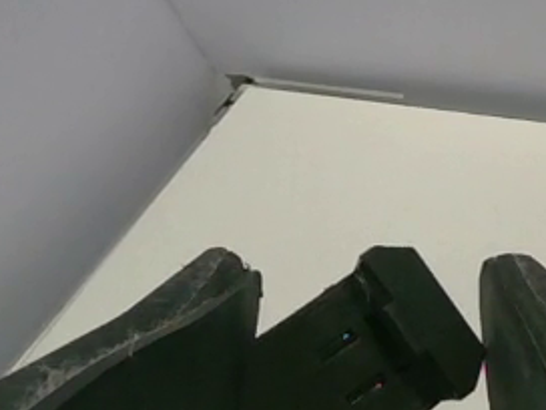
In this picture, how far from the camera is the surface at 318,222?
Answer:
The depth is 59.8 centimetres.
In this picture, how far from the camera is the surface at 536,336?
Answer:
The depth is 10.5 centimetres.
In this picture, how far from the camera is the surface at 280,149?
Answer:
The depth is 67.8 centimetres.
In this picture, how far from the camera is the surface at 205,103?
Answer:
The depth is 82.1 centimetres.
